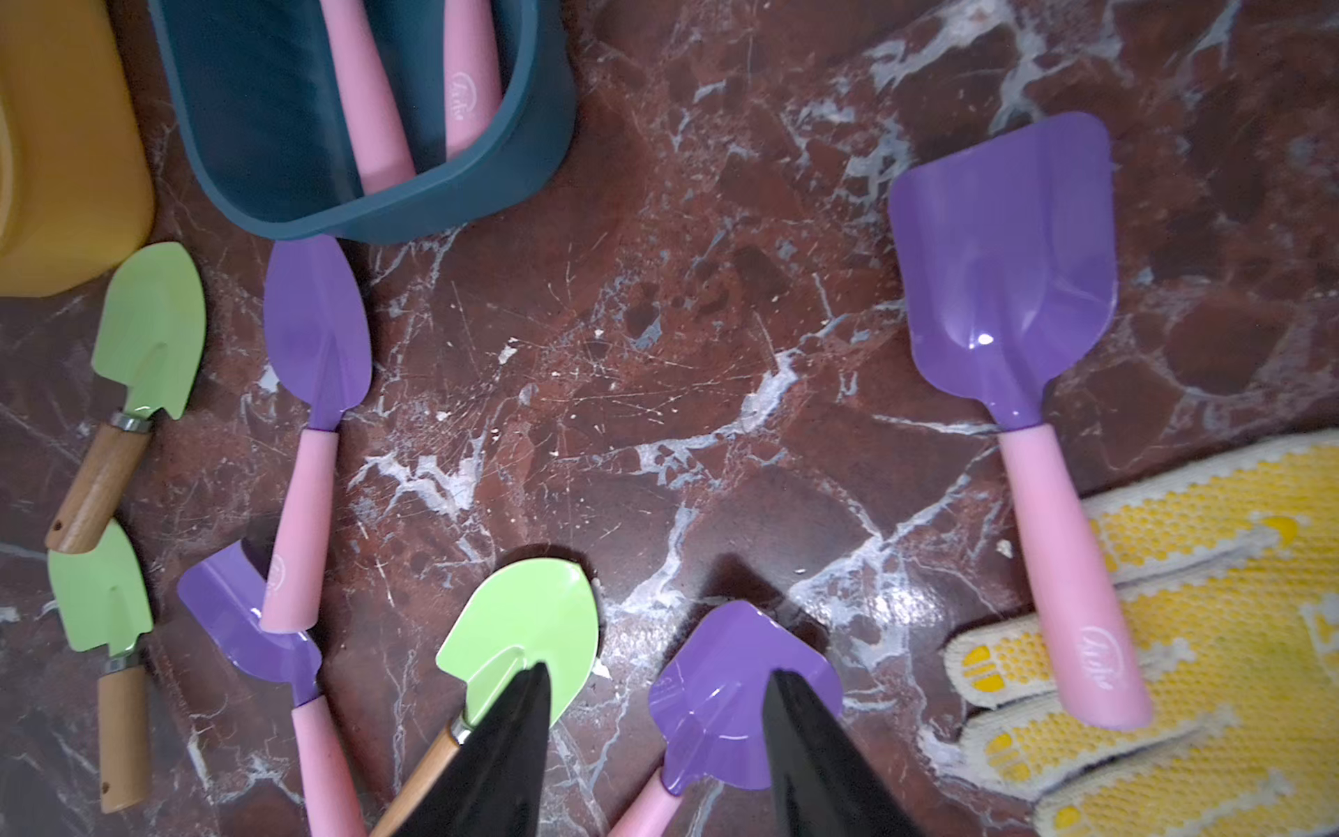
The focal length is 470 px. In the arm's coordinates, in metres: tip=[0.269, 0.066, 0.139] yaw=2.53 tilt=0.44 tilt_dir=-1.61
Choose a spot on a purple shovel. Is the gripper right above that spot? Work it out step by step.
Purple shovel: pixel (708, 690)
Spot straight below the gripper: (727, 506)
Offset right in the image ≈ -0.006 m
Offset up in the image ≈ -0.081 m
Image right, in the arm's axes = (cos(yaw), sin(yaw)) = (cos(2.53), sin(2.53)) = (-0.819, 0.574)
Image up, in the arm's axes = (-sin(yaw), cos(yaw)) = (-0.574, -0.819)
Move = offset right * image right + offset up * image up = -0.006 * (-0.819, 0.574) + (-0.081) * (-0.574, -0.819) = (0.051, 0.063) m
Target = tip + move = (0.269, 0.066) + (0.051, 0.063) = (0.320, 0.129) m
Length of the move = sqrt(0.051^2 + 0.063^2) = 0.081 m
Lined up (within 0.02 m)? 0.081 >= 0.02, so no
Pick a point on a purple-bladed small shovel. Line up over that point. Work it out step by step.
Purple-bladed small shovel: pixel (318, 344)
Spot straight below the gripper: (727, 506)
Offset right in the image ≈ -0.230 m
Offset up in the image ≈ 0.073 m
Image right, in the arm's axes = (cos(yaw), sin(yaw)) = (cos(2.53), sin(2.53)) = (-0.819, 0.574)
Image up, in the arm's axes = (-sin(yaw), cos(yaw)) = (-0.574, -0.819)
Move = offset right * image right + offset up * image up = -0.230 * (-0.819, 0.574) + 0.073 * (-0.574, -0.819) = (0.146, -0.192) m
Target = tip + move = (0.269, 0.066) + (0.146, -0.192) = (0.415, -0.126) m
Length of the move = sqrt(0.146^2 + (-0.192)^2) = 0.241 m
Already lined up (within 0.02 m)? 0.241 >= 0.02, so no
